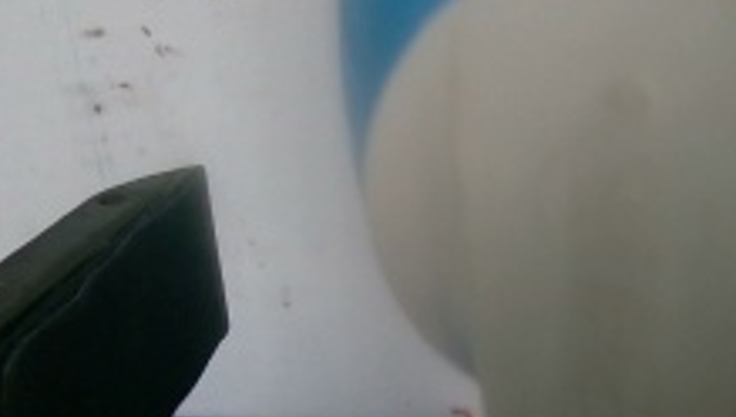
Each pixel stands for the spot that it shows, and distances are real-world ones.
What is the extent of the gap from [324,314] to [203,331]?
24.0cm

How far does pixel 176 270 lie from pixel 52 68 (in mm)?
273

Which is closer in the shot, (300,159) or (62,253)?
(62,253)

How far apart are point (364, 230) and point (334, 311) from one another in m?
0.041

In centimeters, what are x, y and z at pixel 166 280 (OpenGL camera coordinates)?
(-2.2, -0.8, -8.9)

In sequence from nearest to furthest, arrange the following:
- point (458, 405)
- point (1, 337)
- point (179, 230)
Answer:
point (1, 337), point (179, 230), point (458, 405)

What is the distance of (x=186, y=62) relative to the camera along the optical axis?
0.315 metres

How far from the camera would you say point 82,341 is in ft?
0.244

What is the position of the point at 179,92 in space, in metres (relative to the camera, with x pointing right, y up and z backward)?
(-0.076, 0.049, -0.320)

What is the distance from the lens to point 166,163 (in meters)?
0.333

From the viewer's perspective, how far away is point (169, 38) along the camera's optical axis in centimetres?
31.4

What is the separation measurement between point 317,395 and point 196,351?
0.263 metres

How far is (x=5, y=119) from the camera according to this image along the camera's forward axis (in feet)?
1.138

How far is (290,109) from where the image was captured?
30.9 cm

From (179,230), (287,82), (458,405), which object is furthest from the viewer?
(458,405)

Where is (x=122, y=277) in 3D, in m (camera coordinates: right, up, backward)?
(-0.024, -0.007, -0.081)

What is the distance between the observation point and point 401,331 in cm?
32.8

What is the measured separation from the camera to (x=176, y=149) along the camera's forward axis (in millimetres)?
329

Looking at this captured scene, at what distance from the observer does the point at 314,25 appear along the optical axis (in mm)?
295

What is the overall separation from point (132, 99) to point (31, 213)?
0.077m

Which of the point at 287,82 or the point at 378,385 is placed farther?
the point at 378,385

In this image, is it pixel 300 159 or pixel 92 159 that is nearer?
pixel 300 159

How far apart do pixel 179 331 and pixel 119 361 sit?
12 mm
